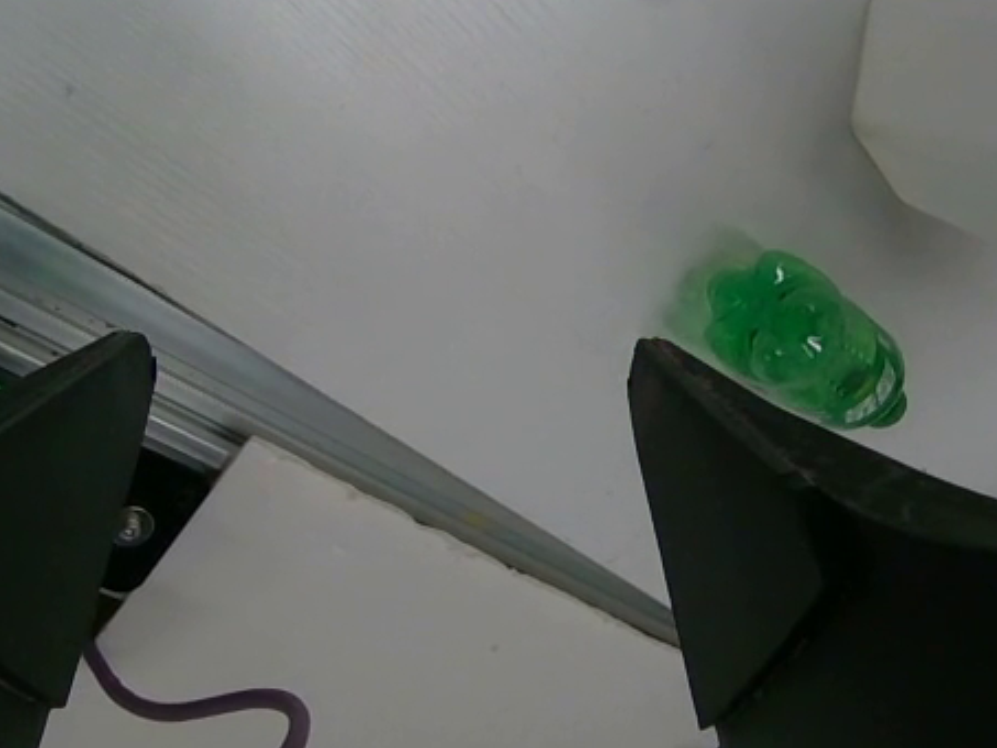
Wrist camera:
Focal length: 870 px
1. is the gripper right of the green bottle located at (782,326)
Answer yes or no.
no
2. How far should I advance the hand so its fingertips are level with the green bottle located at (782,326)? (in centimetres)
approximately 13.9 centimetres
